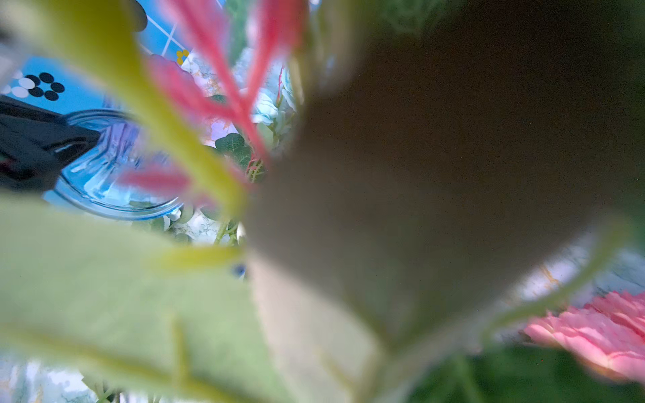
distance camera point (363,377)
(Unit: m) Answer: I'd estimate 0.074 meters.
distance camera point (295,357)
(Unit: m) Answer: I'd estimate 0.077 meters.
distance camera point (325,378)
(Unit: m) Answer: I'd estimate 0.070 meters.
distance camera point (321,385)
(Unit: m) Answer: I'd estimate 0.069 meters.
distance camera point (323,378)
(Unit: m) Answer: I'd estimate 0.070 meters.
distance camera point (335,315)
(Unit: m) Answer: I'd estimate 0.076 meters.
